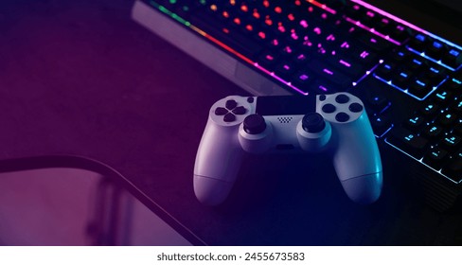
### Estimate the distance from the camera to the controller grip at <358, 161>. I need it in centimetres.
79 centimetres

### What's the depth to the white game controller at <289, 134>? I need it in centimetres.
80 centimetres

### Measure how far the keycap at <408, 142> and the directional pad at <230, 111> are from each other. I need it in centimetres.
17 centimetres

### What's the depth of the keycap at <408, 142> in this frame? I need it in centimetres.
83 centimetres

### Who's farther from the camera here, the surface at <301, 197> or the surface at <364, 17>?
The surface at <364, 17>

### What distance separates the directional pad at <230, 111> from the camera? I need it in centimetres.
83 centimetres

### Based on this photo, what's the distance between the controller grip at <358, 161> and the white game controller at <289, 134>? I need it in centimetres.
7 centimetres

### Not the pixel distance, the real one: how far is the surface at <301, 197> from the surface at <297, 56>? I need it in centimetres.
17 centimetres

